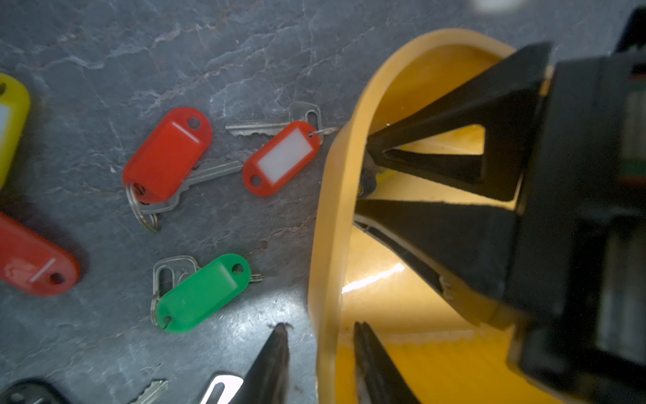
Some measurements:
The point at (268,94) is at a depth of 12.5 cm.
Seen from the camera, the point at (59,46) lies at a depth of 9.7 cm.
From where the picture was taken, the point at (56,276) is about 10.0 cm away.
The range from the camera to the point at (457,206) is 6.6 cm.
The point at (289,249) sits 13.5 cm from the camera.
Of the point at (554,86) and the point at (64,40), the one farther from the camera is the point at (64,40).
